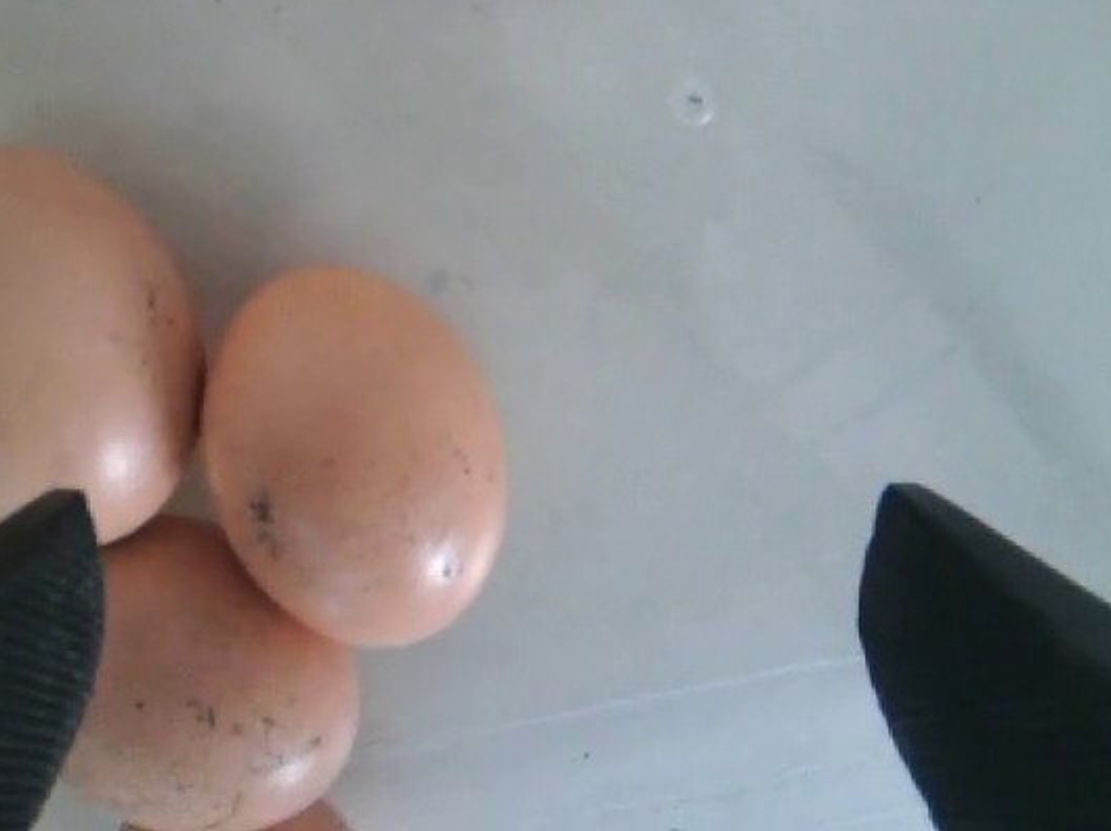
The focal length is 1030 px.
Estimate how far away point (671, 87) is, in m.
0.164
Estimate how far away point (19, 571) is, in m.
0.099
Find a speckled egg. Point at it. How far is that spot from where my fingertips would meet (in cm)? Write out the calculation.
Where the fingertips would meet: pixel (487, 560), depth: about 12.0 cm
Speckled egg: pixel (353, 456), depth: about 13.2 cm
Forward = object depth - fingertip depth = 13.2 - 12.0 = 1.2 cm
Right of the fingertips: about -1.7 cm
Down from the fingertips: about -1.0 cm
Distance = sqrt(forward^2 + right^2 + down^2) = sqrt(1.2^2 + (-1.7)^2 + (-1.0)^2) = 2.3 cm
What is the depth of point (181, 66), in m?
0.157
